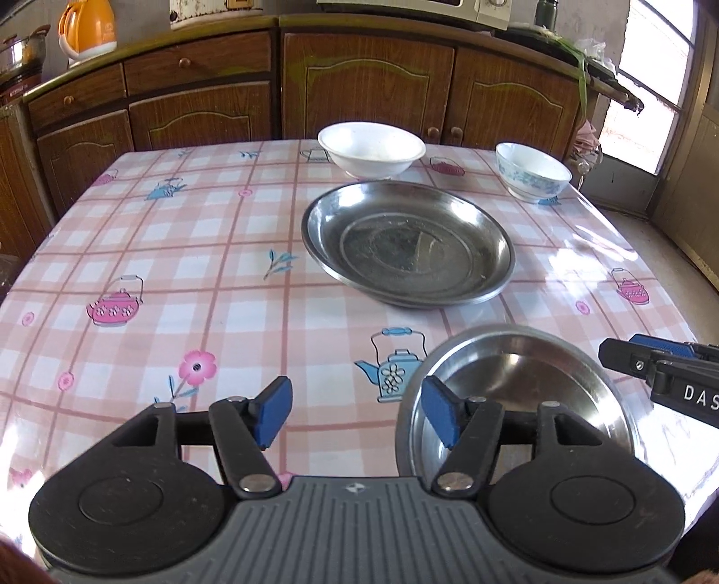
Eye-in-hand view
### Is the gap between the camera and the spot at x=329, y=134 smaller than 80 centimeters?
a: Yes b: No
a

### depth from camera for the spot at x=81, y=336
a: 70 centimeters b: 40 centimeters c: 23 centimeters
c

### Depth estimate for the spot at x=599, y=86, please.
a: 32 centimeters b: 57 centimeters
b

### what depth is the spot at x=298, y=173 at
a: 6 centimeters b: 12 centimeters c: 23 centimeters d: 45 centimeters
d

